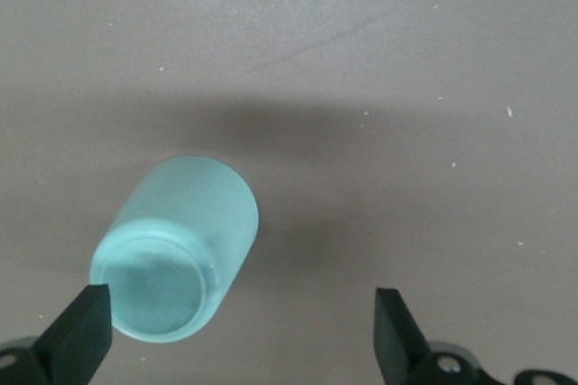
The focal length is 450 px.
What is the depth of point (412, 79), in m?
0.25
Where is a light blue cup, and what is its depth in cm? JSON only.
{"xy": [169, 258], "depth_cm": 18.2}
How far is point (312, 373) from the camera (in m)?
0.28
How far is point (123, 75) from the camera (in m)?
0.25
